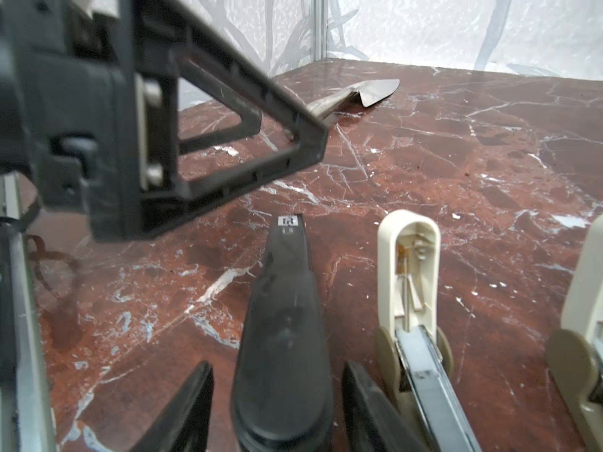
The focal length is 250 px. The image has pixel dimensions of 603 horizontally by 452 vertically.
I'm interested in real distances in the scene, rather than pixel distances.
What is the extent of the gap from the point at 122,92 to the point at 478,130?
0.391 m

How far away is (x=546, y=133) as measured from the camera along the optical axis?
1.062 feet

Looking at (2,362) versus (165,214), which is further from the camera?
(2,362)

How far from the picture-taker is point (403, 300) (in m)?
0.133

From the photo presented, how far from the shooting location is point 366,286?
0.180 metres

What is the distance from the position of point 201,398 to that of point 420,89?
0.525 meters

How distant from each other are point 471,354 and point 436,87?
448mm

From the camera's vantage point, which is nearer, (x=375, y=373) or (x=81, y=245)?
(x=375, y=373)

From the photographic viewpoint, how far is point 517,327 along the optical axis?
15.9 cm

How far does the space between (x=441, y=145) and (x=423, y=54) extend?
393 millimetres

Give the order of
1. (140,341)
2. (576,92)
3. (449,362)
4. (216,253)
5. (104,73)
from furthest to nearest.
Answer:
(576,92), (216,253), (140,341), (449,362), (104,73)

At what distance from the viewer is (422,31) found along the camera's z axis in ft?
1.888

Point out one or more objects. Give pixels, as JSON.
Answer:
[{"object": "black stapler", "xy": [282, 314]}]

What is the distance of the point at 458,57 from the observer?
1.826ft

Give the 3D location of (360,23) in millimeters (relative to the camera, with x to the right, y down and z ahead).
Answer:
(141, -464, 647)

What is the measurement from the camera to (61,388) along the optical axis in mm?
133

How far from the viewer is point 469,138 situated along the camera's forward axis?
325 millimetres

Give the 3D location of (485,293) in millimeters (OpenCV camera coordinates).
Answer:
(116, 40, 176)
